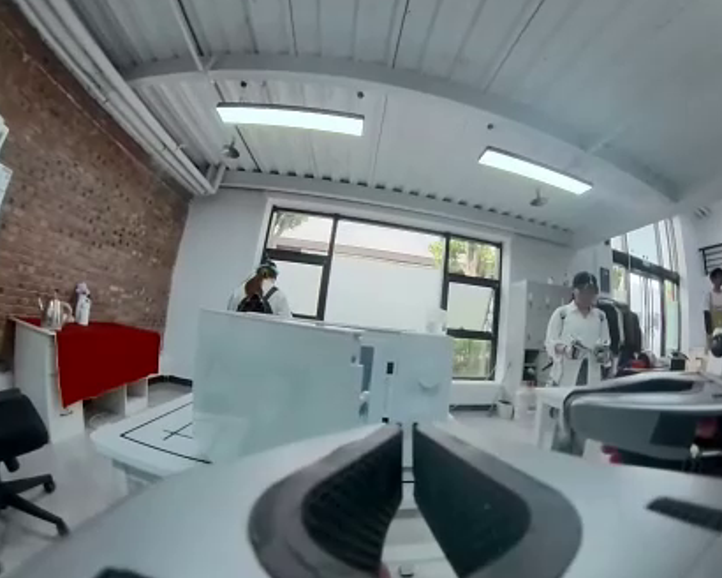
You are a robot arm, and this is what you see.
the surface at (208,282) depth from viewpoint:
3244 millimeters
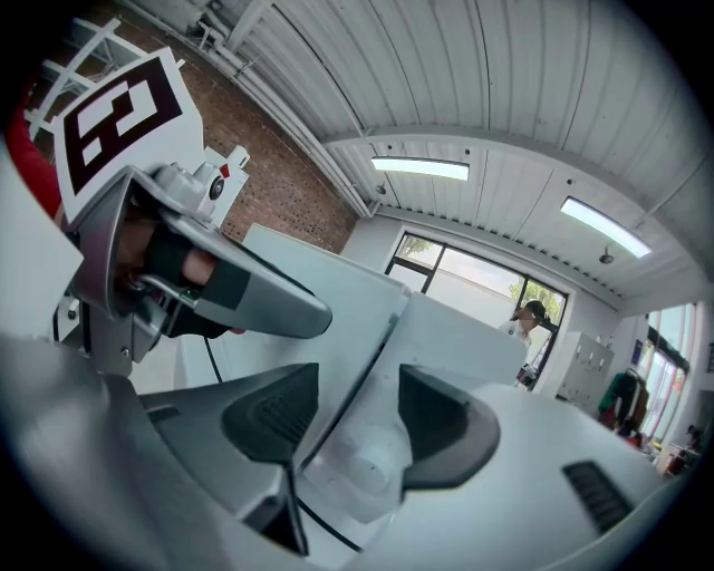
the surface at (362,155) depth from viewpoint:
2283 millimeters
